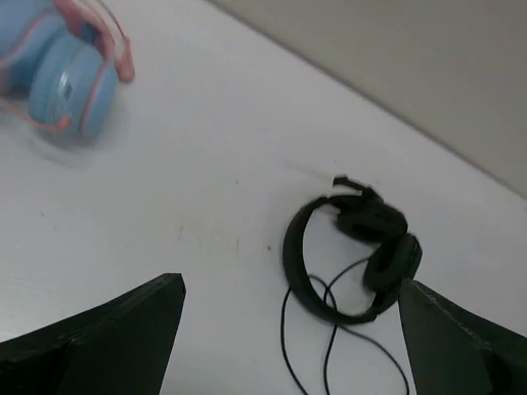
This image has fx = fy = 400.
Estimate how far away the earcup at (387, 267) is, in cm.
50.0
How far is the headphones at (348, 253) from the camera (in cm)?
50.5
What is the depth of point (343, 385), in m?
0.471
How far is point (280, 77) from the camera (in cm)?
55.8
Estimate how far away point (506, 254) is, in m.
0.762
